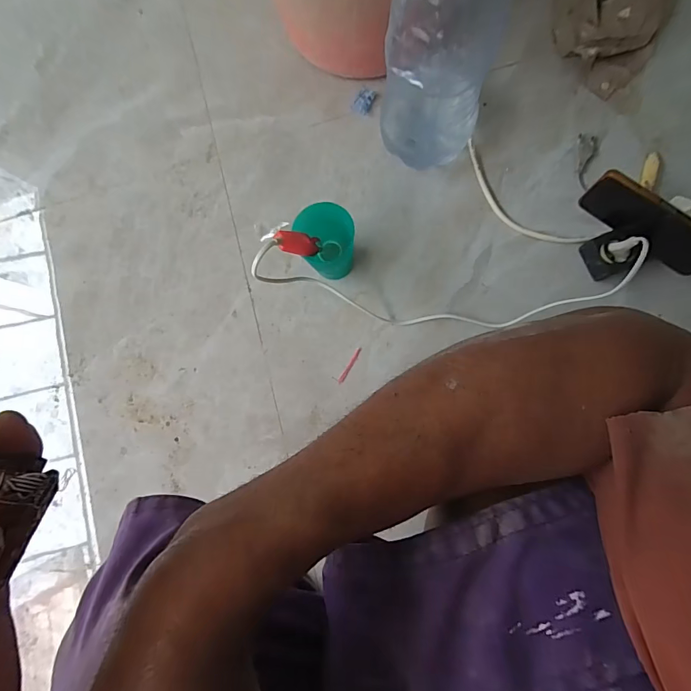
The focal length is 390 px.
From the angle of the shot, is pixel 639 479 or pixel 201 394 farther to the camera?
pixel 201 394

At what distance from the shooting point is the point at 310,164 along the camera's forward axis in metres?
0.607

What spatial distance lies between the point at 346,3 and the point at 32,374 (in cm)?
69.1

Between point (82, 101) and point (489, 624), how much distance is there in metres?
0.887

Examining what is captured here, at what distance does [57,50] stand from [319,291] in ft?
2.082

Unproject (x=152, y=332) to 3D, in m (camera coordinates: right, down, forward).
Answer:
(-0.298, -0.021, 0.605)

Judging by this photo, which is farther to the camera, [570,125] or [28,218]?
[28,218]

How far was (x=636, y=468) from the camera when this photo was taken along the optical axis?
152 millimetres

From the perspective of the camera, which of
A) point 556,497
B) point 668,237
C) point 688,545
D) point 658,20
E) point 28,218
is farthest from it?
point 28,218

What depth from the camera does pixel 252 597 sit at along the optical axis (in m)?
0.131

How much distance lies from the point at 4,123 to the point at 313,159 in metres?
0.540

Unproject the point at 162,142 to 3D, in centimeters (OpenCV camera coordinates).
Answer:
(-29.7, -33.0, 63.3)

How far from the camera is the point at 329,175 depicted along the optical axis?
0.603 m

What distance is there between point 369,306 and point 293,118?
0.325 metres

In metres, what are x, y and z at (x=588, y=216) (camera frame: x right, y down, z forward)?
(0.338, -0.180, 0.547)

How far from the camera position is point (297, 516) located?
143 millimetres

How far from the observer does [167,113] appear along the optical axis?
638 mm

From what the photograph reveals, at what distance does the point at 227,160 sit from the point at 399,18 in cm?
34.2

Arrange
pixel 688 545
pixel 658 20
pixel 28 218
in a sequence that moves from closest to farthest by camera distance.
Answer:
1. pixel 688 545
2. pixel 658 20
3. pixel 28 218

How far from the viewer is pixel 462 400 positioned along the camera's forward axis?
0.169 m

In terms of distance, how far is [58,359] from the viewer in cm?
61.4

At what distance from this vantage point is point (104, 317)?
0.609 metres

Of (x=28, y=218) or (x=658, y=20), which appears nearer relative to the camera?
(x=658, y=20)
